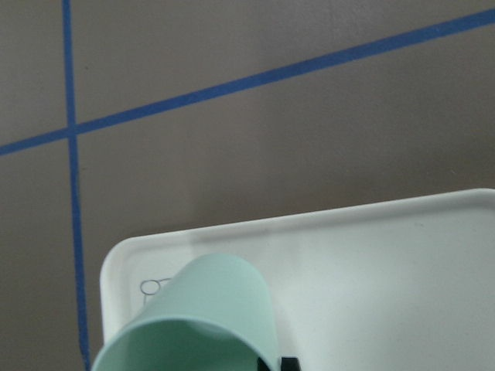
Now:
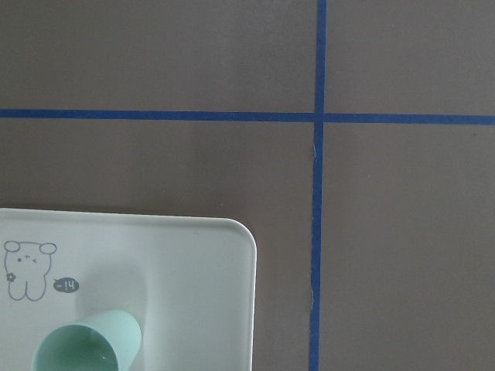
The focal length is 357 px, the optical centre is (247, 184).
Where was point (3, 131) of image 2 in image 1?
[115, 141]
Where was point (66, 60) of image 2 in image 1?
[172, 30]
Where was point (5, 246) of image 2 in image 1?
[143, 289]
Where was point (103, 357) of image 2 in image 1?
out of view
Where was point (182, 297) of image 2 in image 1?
[419, 333]
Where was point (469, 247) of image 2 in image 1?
out of view
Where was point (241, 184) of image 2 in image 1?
[478, 130]
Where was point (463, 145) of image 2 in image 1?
out of view
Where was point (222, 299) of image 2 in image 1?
out of view
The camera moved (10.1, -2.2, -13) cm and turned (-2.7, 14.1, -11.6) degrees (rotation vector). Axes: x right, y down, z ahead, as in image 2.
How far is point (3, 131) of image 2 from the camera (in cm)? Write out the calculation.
Same point in image 1: (115, 141)
Lens distortion: small
Without the rotation = (115, 141) rotated by (2.7, -14.1, 11.6) degrees = (17, 78)
Parallax in y = 78 - 131 = -53 px
Pixels from centre = 78 - 184 = -106 px
Depth = (focal length * move down - pixels from centre * move ahead) / parallax = (357 * (-2.2) - (-106) * (-13)) / (-53) = (-785.4 - 1378) / (-53) = -2163.4 / (-53) = 40.8 cm
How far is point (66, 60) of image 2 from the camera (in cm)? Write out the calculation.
Same point in image 1: (172, 30)
Lens distortion: small
Without the rotation = (172, 30) rotated by (2.7, -14.1, 11.6) degrees = (110, -26)
Parallax in y = -26 - 60 = -86 px
Pixels from centre = -26 - 184 = -210 px
Depth = (focal length * move down - pixels from centre * move ahead) / parallax = (357 * (-2.2) - (-210) * (-13)) / (-86) = (-785.4 - 2730) / (-86) = -3515.4 / (-86) = 40.9 cm
